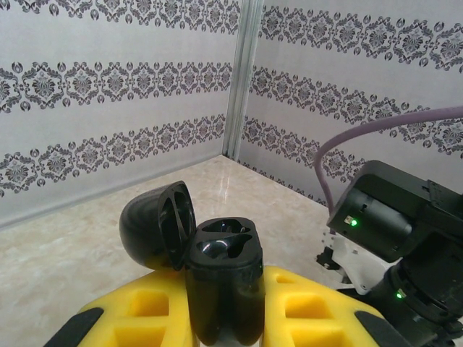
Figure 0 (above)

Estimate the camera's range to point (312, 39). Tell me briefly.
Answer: Point (312, 39) appears at a camera distance of 60.8 centimetres.
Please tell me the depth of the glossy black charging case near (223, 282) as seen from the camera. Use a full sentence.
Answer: Seen from the camera, the glossy black charging case near (223, 282) lies at a depth of 6.7 centimetres.
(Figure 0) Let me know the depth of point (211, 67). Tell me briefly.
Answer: The range from the camera to point (211, 67) is 67.9 centimetres.
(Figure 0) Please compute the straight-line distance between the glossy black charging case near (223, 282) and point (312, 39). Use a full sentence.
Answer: Measured point to point, the glossy black charging case near (223, 282) and point (312, 39) are 65.5 centimetres apart.
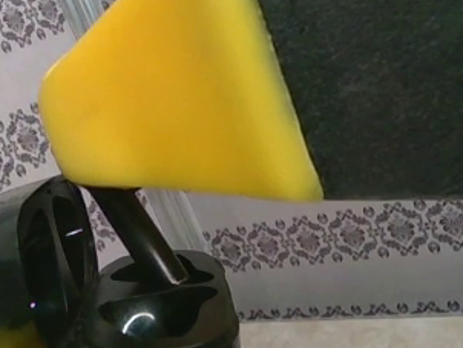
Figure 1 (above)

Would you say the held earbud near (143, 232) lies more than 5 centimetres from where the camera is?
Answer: yes
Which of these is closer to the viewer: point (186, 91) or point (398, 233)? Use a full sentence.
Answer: Comparing point (186, 91) with point (398, 233), the nearer to the camera is point (186, 91).
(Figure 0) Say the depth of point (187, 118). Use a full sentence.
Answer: The distance from the camera to point (187, 118) comes out to 68.8 centimetres.
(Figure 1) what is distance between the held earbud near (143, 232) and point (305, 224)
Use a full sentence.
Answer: A string stretched from the held earbud near (143, 232) to point (305, 224) would measure 70.5 centimetres.
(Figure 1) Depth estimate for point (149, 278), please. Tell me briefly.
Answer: From the lens, point (149, 278) is about 8.6 centimetres away.
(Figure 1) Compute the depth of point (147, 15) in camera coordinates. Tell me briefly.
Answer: Point (147, 15) is at a depth of 7.0 centimetres.
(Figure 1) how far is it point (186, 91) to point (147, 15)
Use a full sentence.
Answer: Measured point to point, point (186, 91) and point (147, 15) are 1.0 centimetres apart.
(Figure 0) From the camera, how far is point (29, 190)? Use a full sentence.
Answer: Seen from the camera, point (29, 190) lies at a depth of 47.7 centimetres.
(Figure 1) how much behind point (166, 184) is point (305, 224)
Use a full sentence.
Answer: With point (166, 184) set to zero depth, point (305, 224) sits at 70.7 centimetres.
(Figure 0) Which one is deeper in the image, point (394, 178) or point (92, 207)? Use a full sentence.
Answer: Seen from the camera, of point (92, 207) and point (394, 178) the further one is point (92, 207).
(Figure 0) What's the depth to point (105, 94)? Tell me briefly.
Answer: In camera coordinates, point (105, 94) has a depth of 51.2 centimetres.
